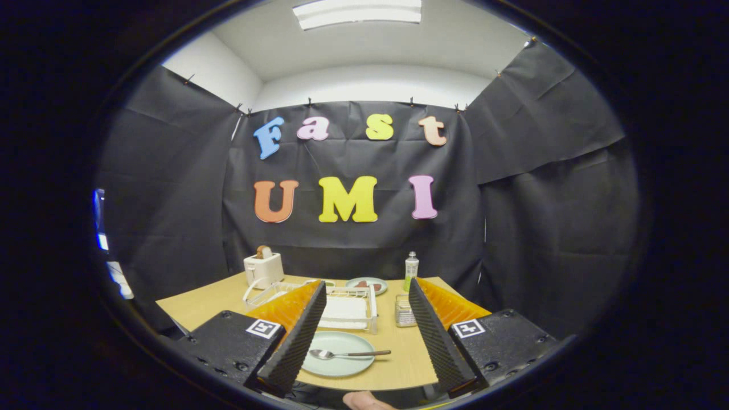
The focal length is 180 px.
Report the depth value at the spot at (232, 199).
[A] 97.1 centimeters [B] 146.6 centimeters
A
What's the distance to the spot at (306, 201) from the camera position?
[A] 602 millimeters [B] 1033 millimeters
B
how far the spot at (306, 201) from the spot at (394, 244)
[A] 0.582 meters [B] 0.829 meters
A
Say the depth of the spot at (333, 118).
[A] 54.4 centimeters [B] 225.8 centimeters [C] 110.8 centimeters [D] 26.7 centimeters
C
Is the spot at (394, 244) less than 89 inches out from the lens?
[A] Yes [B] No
A
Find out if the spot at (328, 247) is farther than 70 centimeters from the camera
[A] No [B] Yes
B
